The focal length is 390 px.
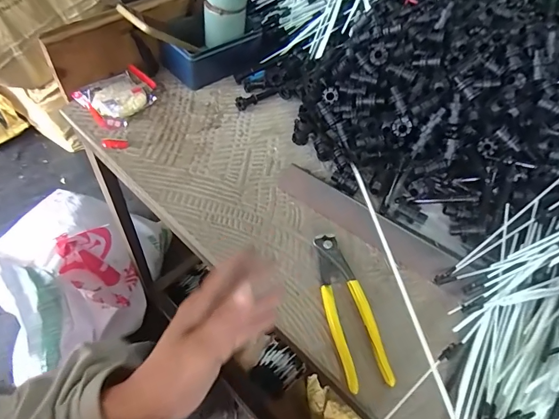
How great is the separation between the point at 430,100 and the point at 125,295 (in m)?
0.835

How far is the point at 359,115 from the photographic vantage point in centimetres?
55.2

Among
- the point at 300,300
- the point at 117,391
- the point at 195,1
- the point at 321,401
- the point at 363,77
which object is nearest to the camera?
the point at 117,391

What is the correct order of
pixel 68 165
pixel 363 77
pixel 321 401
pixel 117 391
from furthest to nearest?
pixel 68 165, pixel 321 401, pixel 363 77, pixel 117 391

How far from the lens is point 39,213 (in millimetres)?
1056

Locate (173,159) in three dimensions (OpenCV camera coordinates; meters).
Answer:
(-0.144, -0.068, 0.520)

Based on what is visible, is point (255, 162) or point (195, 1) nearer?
point (255, 162)

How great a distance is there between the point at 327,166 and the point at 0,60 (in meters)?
1.377

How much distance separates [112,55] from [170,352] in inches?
19.40

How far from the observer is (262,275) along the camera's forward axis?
339 millimetres

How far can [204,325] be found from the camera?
10.47 inches

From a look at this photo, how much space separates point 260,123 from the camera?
1.917ft

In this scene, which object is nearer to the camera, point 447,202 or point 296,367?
point 447,202

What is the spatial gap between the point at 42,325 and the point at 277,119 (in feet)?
1.911

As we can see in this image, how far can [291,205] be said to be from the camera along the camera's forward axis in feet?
1.609

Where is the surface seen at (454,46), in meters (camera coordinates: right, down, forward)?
(0.231, -0.217, 0.525)

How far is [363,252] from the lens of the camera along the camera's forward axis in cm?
46.4

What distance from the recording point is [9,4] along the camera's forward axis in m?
1.209

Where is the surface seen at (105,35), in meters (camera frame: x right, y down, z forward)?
(-0.253, -0.253, 0.549)

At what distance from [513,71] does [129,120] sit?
52.1 cm

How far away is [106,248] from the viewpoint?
969 mm

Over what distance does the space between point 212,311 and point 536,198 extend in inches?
16.18
